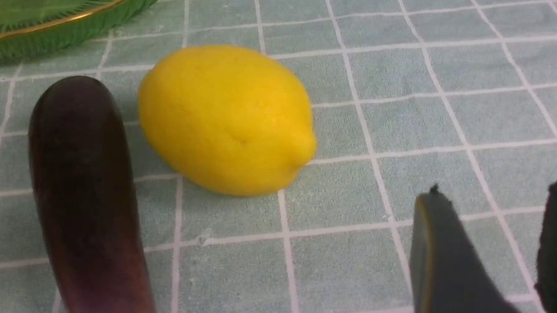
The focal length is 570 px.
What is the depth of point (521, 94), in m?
0.313
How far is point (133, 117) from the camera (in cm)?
31.4
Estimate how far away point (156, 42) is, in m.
0.362
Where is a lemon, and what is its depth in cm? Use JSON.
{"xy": [227, 119], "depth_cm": 23.2}
